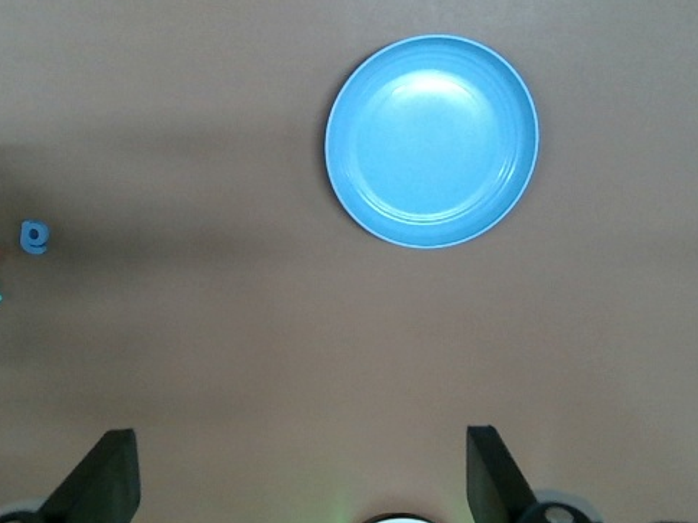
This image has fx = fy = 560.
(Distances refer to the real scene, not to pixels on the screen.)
- point (204,268)–point (538,118) distance: 36 cm
- point (343,205) ↔ point (43,193) distance: 29 cm
- point (204,268) z-depth: 57 cm
- distance from camera to point (589,457): 67 cm
- point (343,205) distance from viewpoint: 52 cm
- depth gap point (498,360) vs point (538,118): 9 cm
